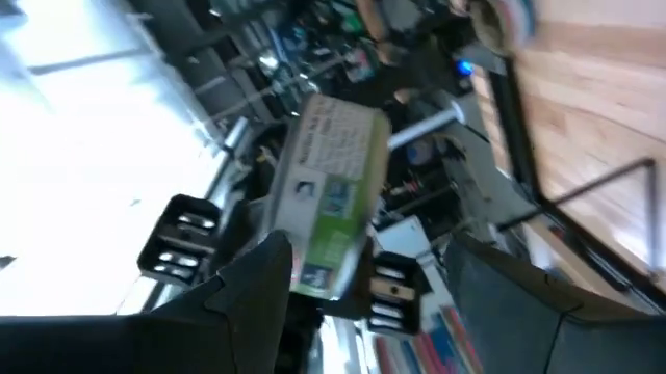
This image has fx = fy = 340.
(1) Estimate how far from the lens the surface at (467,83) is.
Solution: 200.0 cm
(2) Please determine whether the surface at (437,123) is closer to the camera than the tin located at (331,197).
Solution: nope
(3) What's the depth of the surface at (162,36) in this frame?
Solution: 329.0 cm
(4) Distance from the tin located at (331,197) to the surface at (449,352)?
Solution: 27.5 cm
